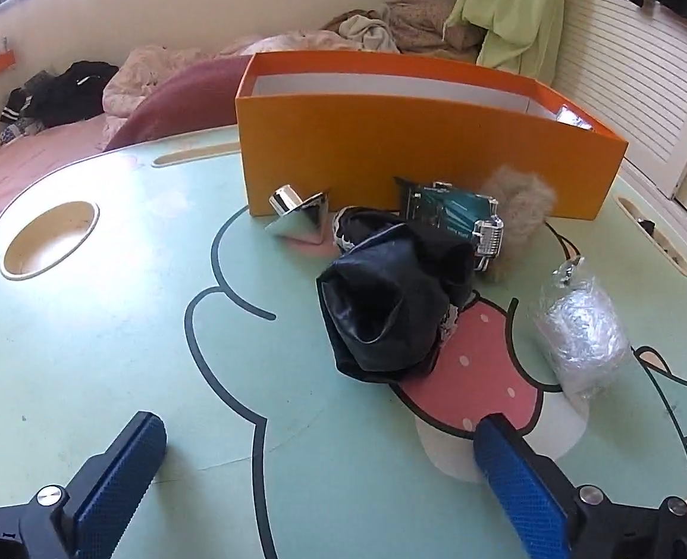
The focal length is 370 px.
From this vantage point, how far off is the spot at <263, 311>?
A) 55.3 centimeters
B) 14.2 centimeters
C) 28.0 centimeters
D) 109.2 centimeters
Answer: B) 14.2 centimeters
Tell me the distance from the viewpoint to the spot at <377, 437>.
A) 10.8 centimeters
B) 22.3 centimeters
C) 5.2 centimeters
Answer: A) 10.8 centimeters
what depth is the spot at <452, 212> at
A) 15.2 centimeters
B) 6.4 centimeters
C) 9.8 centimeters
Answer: A) 15.2 centimeters
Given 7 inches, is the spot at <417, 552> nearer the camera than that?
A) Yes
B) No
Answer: A) Yes
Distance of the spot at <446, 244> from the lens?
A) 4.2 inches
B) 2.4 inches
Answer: A) 4.2 inches
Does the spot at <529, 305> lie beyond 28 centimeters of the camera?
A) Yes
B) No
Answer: B) No
